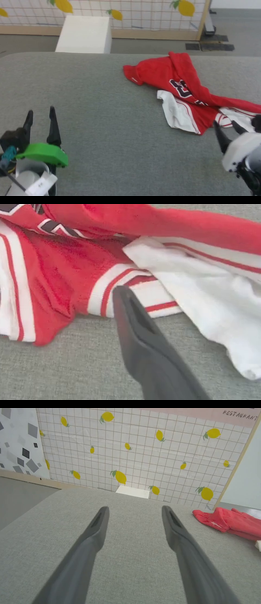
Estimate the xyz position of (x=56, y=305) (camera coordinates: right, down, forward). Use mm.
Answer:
(-49, 3, 192)

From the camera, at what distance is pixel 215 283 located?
0.641 feet

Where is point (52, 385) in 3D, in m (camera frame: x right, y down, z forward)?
(-0.048, 0.053, 0.180)

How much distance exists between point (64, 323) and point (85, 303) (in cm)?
2.1

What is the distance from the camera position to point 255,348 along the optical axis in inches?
7.54

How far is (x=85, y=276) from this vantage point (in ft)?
0.657

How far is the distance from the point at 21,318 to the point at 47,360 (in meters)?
0.033

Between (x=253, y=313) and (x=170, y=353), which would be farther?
(x=253, y=313)

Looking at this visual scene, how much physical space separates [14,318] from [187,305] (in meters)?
0.113

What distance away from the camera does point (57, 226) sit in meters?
0.204

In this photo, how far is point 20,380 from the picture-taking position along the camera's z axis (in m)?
0.180

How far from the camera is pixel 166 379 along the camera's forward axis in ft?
0.264

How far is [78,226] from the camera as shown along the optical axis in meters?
0.206

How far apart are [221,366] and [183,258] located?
6.7cm

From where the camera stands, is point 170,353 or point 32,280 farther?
point 32,280

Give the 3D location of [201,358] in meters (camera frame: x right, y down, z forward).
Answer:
(0.040, 0.032, 0.193)

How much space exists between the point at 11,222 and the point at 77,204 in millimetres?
59

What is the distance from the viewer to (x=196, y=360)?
193 mm

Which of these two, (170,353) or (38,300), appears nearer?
(170,353)

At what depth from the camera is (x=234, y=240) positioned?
0.184m

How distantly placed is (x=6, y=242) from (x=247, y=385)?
18.2 centimetres
